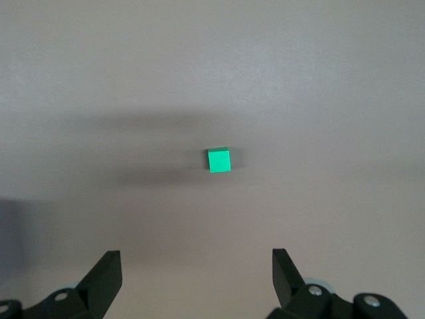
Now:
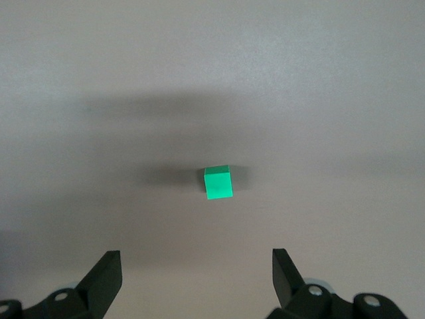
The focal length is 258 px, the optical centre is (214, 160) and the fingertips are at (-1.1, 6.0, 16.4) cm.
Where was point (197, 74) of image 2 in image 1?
[195, 84]
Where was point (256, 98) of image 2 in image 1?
[253, 104]
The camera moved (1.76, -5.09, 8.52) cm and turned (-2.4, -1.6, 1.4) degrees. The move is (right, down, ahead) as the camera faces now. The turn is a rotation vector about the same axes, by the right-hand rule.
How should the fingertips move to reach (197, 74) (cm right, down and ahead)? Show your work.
Match in image 1: (195, 84)
Lens distortion: small
With the camera's turn undone = (195, 84) rotated by (2.4, 1.6, -1.4) degrees = (200, 73)
Shift in x = 200 - 197 = 3 px, too small to triangulate
Depth ~ 34.5 cm
Right of the camera = (x - centre x) * depth / focal length = (197 - 214) * 34.5 / 258 = -2.3 cm
Down from the camera = (y - centre y) * depth / focal length = (74 - 160) * 34.5 / 258 = -11.5 cm
From the fingertips = (right, down, depth) - fingertips = (-2.3, -11.5, 34.5) - (-1.1, 6.0, 16.4) = (-1.2, -17.5, 18.1) cm
Between the fingers? no
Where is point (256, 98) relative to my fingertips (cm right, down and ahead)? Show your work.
Match in image 1: (253, 104)
Lens distortion: small
With the camera's turn undone = (253, 104) rotated by (2.4, 1.6, -1.4) degrees = (259, 91)
Shift in y = 91 - 98 = -7 px, too small to triangulate
Depth ~ 35.1 cm
Right of the camera = (x - centre x) * depth / focal length = (256 - 214) * 35.1 / 258 = 5.7 cm
Down from the camera = (y - centre y) * depth / focal length = (98 - 160) * 35.1 / 258 = -8.4 cm
From the fingertips = (right, down, depth) - fingertips = (5.7, -8.4, 35.1) - (-1.1, 6.0, 16.4) = (6.8, -14.4, 18.7) cm
Between the fingers? no
